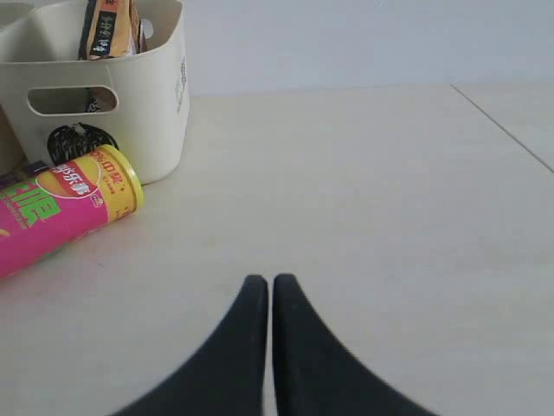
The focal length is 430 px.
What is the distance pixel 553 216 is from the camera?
41.2 cm

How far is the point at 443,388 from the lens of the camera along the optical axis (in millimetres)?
276

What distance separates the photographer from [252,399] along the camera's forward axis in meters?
0.063

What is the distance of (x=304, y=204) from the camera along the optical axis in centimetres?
43.5

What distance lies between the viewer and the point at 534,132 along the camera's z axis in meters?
0.549

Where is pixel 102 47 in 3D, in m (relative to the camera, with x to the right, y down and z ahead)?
(-0.157, -0.128, 0.390)

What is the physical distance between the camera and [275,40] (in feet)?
2.038

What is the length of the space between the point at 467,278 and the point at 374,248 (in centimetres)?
7.7

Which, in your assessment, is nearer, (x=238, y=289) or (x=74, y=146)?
(x=238, y=289)

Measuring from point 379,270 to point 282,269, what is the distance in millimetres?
81

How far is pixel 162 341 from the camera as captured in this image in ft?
1.012

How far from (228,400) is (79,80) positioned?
1.251 feet

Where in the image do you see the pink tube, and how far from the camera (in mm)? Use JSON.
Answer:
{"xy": [61, 209], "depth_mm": 355}

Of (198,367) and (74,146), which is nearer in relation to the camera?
(198,367)

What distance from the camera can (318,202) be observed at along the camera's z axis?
17.22 inches

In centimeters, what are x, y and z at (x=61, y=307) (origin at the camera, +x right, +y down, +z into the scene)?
(-16.7, 9.3, 33.6)

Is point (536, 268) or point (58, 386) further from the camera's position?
point (536, 268)

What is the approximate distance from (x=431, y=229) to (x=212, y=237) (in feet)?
0.672
